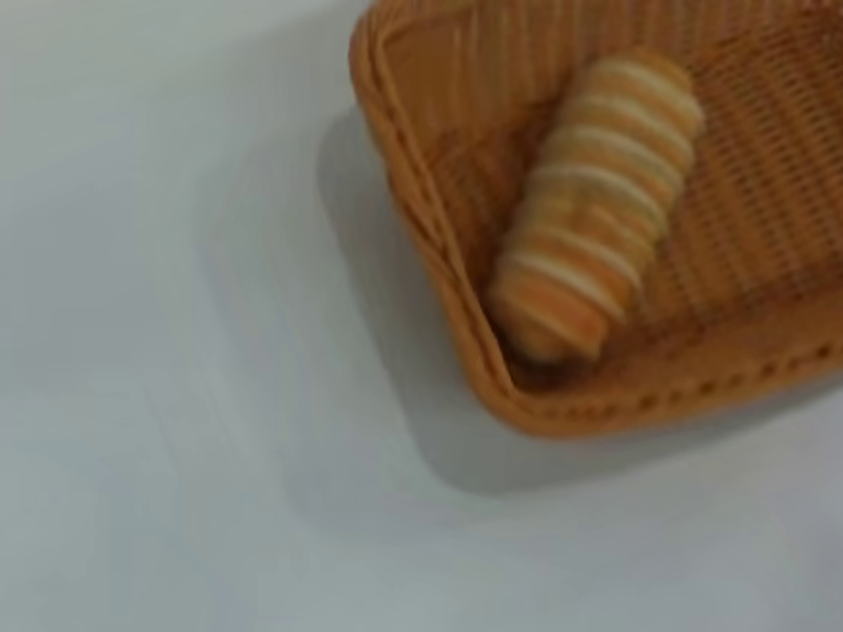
The answer for where the basket @ 753,306 is vertically in the image relative to the striped bread @ 605,183 is down.
The striped bread @ 605,183 sits, compared with the basket @ 753,306, to the left in the photo.
